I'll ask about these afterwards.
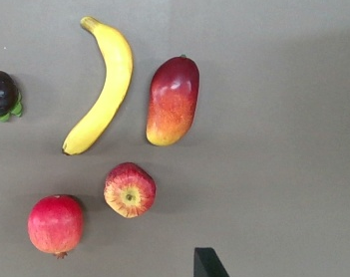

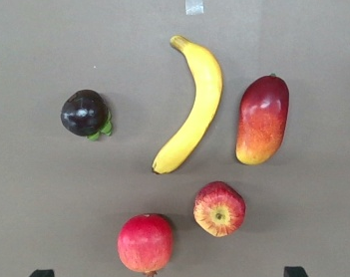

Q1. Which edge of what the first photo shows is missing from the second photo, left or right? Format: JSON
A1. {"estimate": "right"}

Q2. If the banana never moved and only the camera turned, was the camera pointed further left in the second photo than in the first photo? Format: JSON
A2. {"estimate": "yes"}

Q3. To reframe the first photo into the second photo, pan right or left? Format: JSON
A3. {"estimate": "left"}

